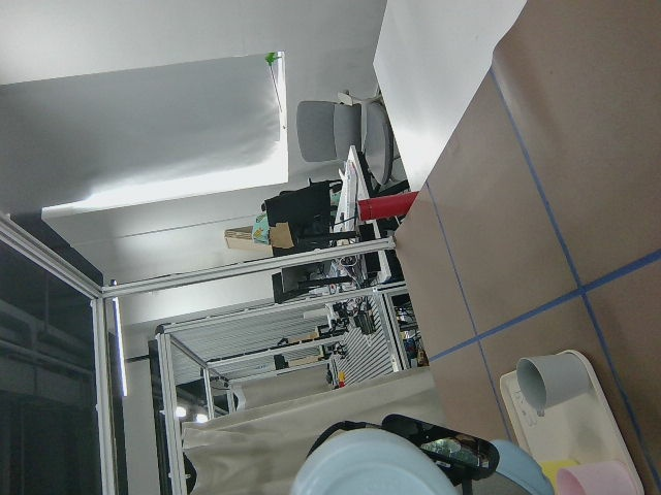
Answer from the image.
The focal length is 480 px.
the cup at column 554, row 378 measured length (mm)	97
the cup at column 554, row 378 depth value (mm)	666
